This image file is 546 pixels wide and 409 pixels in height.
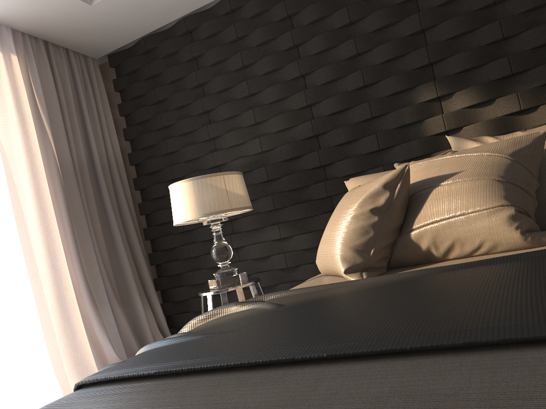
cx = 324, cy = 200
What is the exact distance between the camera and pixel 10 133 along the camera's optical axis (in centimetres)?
284

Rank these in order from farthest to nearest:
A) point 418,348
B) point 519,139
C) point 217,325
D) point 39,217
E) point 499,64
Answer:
1. point 39,217
2. point 499,64
3. point 519,139
4. point 217,325
5. point 418,348

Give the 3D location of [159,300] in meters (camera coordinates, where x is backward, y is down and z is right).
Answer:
(-3.72, 0.80, -1.31)

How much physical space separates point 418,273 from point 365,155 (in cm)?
156

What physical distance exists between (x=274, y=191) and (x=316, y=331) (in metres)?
2.21

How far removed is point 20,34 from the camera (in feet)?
10.1

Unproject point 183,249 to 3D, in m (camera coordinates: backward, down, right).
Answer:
(-3.48, 0.37, -1.05)

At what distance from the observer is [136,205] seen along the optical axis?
3769mm

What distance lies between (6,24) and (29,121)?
636mm

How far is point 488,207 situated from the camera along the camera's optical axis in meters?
1.56

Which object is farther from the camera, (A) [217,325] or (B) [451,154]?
(B) [451,154]

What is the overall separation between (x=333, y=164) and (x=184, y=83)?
4.37ft

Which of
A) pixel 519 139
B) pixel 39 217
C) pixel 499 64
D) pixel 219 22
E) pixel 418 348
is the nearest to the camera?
pixel 418 348

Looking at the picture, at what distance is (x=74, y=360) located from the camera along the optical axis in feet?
9.50

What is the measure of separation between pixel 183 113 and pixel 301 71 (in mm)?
1020

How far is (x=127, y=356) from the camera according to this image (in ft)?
10.6

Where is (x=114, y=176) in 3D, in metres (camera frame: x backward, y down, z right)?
(-3.59, -0.18, -1.61)

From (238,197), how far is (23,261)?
1.37 meters

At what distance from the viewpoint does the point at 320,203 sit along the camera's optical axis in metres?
3.02

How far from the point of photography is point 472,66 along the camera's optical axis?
2.55m

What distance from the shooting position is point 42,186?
2941mm

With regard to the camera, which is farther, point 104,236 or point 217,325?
point 104,236

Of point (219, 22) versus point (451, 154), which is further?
point (219, 22)
